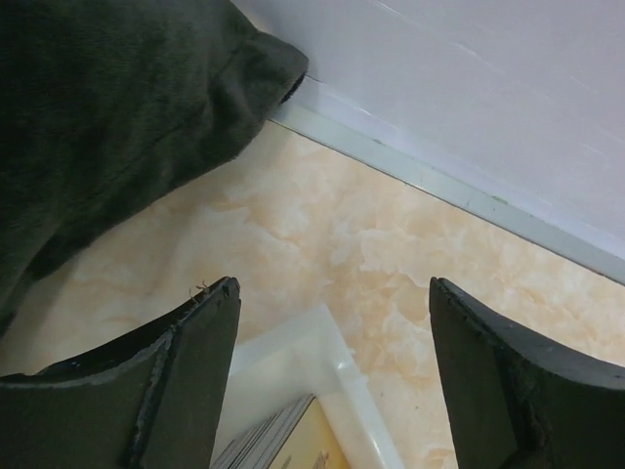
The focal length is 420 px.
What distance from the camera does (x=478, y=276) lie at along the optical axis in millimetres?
306

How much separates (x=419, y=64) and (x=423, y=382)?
0.661 ft

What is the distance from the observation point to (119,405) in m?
0.071

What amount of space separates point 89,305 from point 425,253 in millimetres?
215

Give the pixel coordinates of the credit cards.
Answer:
[288, 445]

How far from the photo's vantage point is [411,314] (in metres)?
0.287

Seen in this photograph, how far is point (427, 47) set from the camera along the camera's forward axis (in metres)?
0.227

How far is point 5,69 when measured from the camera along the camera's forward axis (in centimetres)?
13.0

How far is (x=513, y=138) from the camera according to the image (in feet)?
0.890

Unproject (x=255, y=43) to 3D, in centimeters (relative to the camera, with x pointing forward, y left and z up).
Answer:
(24.6, 3.3, 11.1)

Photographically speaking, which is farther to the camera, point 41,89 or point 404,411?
point 404,411

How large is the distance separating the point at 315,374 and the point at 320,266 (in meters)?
0.069

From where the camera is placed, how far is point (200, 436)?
11.2 cm

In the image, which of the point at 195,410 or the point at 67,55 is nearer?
the point at 195,410

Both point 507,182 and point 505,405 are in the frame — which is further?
point 507,182

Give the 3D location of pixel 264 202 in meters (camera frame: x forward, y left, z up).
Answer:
(0.277, 0.031, 0.021)

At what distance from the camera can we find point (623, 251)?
13.51 inches

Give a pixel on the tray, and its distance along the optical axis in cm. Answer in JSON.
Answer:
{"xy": [342, 371], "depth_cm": 26.6}

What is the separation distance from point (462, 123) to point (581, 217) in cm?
14.3
